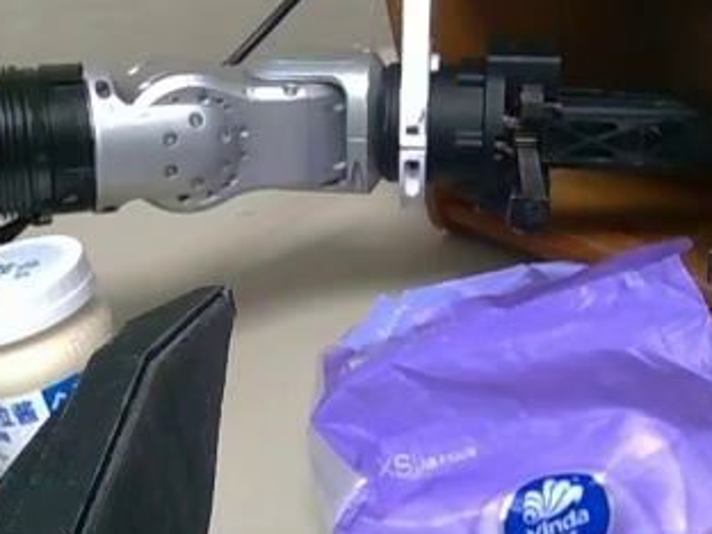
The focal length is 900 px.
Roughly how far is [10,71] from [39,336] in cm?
9.5

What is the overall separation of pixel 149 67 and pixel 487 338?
16.7cm

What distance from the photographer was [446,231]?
46.8 centimetres

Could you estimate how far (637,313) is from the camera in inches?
8.32

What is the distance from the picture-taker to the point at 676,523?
0.665ft

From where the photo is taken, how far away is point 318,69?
0.334m

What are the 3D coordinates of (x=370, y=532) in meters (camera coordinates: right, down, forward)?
(0.004, 0.062, 0.212)

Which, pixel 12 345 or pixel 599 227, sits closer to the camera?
pixel 12 345

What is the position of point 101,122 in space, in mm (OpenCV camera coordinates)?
(-87, -50, 305)

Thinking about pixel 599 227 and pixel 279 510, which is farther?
pixel 599 227

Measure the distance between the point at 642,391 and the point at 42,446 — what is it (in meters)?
0.162

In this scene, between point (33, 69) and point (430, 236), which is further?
point (430, 236)

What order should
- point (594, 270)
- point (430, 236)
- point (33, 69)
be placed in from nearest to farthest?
point (594, 270), point (33, 69), point (430, 236)

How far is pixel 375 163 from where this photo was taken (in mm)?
346

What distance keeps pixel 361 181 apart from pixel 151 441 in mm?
275

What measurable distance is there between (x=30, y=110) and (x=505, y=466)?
0.645ft

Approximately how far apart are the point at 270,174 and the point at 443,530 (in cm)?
17.0

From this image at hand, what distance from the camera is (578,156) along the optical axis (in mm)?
332

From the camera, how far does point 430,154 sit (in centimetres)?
33.2

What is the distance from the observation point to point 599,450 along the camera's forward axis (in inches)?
8.18

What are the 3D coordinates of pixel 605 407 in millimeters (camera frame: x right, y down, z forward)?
(59, 33, 210)

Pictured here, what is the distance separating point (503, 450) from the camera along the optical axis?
21.3cm

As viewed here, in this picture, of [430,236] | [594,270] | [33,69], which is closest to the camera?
[594,270]
